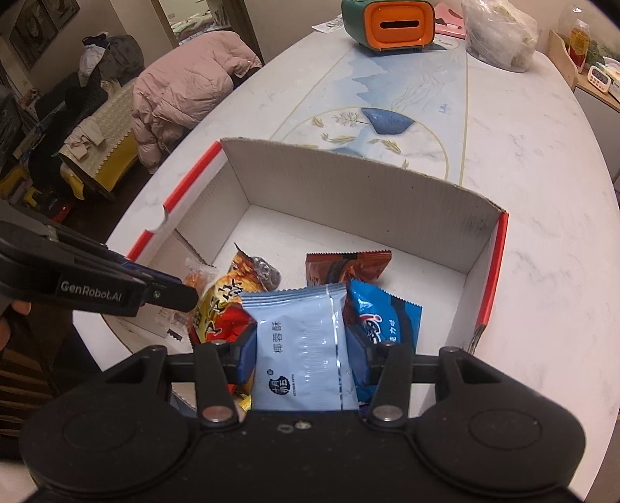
Out of the spot at pixel (372, 215) and the spot at pixel (505, 173), the one further from the camera is the spot at pixel (505, 173).
From the lens, the spot at pixel (328, 274) is about 24.2 cm away.
The camera sees the spot at pixel (93, 288) at a depth of 9.3 cm.
The depth at the spot at pixel (99, 304) is 9.6 cm.
